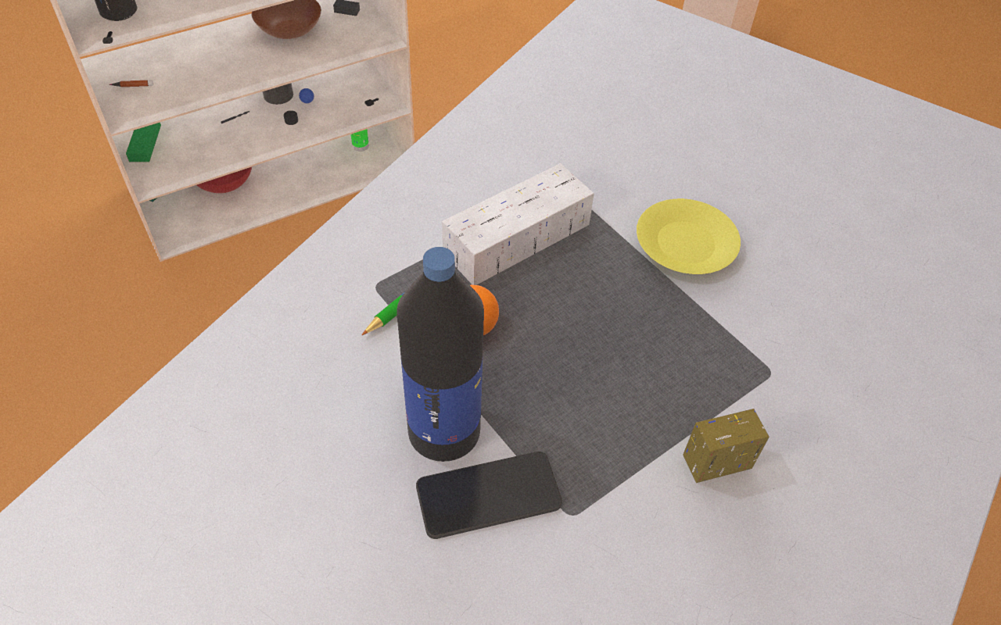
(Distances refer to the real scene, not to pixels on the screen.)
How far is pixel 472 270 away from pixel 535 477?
30.9 centimetres

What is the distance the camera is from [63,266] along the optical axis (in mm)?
2216

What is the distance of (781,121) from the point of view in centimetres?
144.6

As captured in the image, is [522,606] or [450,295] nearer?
[450,295]

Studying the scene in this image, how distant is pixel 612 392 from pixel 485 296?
20.3cm

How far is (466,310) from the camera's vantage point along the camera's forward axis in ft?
2.775

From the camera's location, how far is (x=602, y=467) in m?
1.031

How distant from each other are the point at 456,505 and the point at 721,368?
0.394m

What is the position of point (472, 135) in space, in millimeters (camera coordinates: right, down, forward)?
(-45, -285, 1397)

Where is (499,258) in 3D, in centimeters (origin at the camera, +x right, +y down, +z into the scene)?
(-0.2, -7.5, 119.0)

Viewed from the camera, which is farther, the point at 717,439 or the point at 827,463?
the point at 827,463

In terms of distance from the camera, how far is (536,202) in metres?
1.213

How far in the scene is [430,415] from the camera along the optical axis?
0.950 meters

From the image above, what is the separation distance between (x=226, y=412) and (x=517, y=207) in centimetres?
47.1

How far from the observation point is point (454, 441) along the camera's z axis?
0.995 m

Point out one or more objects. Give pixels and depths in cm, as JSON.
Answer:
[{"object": "bottle", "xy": [442, 358], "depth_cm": 86.5}, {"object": "box", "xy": [517, 223], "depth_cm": 118.7}]

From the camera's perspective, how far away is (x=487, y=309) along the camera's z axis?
1103 millimetres

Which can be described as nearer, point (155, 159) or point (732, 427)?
point (732, 427)
